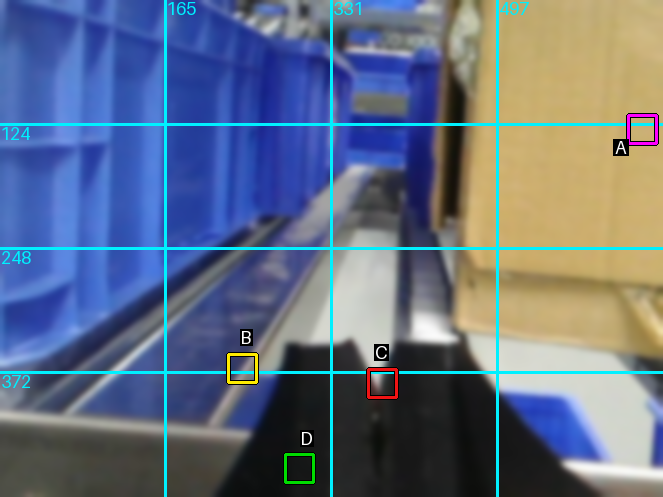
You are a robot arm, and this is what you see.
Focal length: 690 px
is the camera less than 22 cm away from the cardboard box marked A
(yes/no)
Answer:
no
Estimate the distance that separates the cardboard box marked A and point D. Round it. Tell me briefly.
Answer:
roughly 28 cm
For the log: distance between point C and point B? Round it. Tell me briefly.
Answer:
That's roughly 23 cm.
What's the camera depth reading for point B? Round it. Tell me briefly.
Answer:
Approximately 32 cm.
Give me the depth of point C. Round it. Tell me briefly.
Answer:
Approximately 10 cm.
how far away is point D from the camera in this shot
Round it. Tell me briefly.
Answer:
I'd estimate 8 cm.
